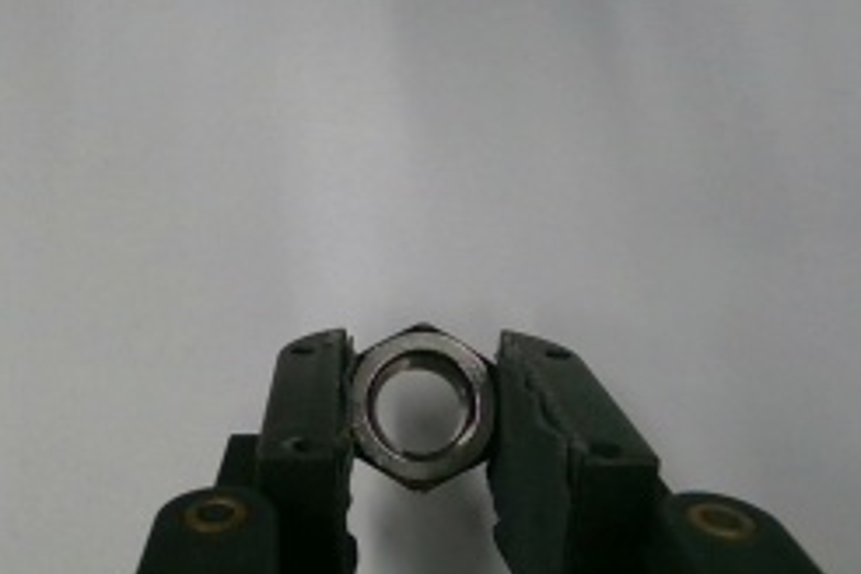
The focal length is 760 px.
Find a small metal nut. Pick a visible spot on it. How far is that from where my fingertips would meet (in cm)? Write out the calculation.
Where the fingertips would meet: at (405, 380), depth ~ 11.2 cm
Small metal nut: at (421, 348), depth ~ 9.5 cm
Forward = object depth - fingertip depth = 9.5 - 11.2 = -1.7 cm
Right of the fingertips ~ 0.1 cm
Down from the fingertips ~ -0.5 cm
Total distance = sqrt(forward**2 + right**2 + down**2) = sqrt((-1.7)**2 + 0.1**2 + (-0.5)**2) = 1.8 cm
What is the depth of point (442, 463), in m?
0.094
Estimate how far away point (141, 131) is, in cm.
15.1
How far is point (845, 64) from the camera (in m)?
0.134
